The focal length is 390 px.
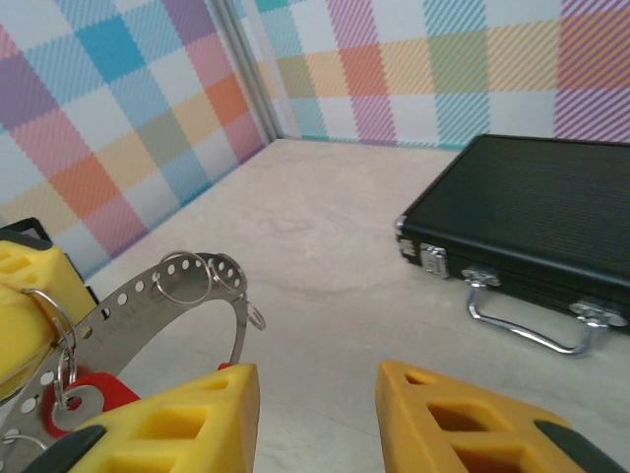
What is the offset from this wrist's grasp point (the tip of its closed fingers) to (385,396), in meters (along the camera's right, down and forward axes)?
(0.015, -0.001, -0.011)

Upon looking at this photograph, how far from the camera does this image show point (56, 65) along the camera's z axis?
62.3 centimetres

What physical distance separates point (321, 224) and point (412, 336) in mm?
245

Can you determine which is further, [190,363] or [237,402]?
[190,363]

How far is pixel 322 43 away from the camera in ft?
2.327

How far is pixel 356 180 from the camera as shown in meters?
0.644

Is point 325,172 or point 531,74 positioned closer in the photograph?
point 531,74

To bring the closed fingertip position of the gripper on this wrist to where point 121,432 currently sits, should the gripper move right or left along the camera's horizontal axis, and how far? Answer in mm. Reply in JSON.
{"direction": "left", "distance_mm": 32}

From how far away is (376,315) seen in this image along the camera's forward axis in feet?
1.352

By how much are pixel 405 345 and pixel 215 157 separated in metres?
0.649

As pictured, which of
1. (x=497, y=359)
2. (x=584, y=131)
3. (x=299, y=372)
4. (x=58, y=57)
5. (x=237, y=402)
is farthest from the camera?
(x=58, y=57)

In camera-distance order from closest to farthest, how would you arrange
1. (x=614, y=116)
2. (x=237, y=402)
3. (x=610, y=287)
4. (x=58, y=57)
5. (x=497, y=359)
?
(x=237, y=402)
(x=610, y=287)
(x=497, y=359)
(x=614, y=116)
(x=58, y=57)

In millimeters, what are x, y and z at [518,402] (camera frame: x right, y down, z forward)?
(37, 29, 69)

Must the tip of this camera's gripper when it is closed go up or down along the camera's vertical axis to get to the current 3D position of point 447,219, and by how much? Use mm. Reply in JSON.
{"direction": "up", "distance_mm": 54}

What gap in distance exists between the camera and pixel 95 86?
0.670m

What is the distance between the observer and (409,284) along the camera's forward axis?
0.431 meters

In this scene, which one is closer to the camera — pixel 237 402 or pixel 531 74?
pixel 237 402

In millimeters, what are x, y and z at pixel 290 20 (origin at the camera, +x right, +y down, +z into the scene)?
(-37, -409, 724)

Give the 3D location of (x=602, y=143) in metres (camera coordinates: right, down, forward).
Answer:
(0.308, -0.099, 0.403)

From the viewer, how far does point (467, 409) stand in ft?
0.232

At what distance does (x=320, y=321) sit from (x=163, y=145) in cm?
54.2

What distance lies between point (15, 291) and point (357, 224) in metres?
0.461

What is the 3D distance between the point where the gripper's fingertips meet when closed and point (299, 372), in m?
0.311

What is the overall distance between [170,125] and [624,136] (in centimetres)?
75.0

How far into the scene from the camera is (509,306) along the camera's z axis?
1.203 feet

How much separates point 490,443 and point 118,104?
0.796 metres

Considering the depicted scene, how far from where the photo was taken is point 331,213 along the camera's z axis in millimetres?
592
